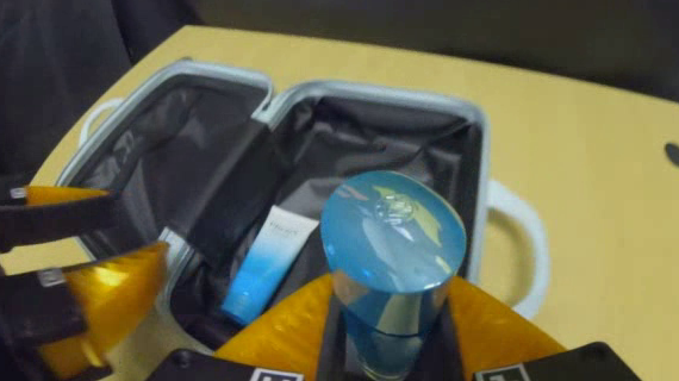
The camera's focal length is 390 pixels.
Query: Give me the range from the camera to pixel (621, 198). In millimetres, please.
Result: 384 mm
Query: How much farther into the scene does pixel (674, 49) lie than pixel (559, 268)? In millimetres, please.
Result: 94 mm
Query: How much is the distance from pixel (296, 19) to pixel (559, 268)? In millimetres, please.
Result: 638 mm
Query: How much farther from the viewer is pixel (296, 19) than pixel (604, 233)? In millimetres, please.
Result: 307 mm
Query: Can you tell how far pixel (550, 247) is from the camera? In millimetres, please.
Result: 366 mm
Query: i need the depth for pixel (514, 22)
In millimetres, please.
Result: 538 mm
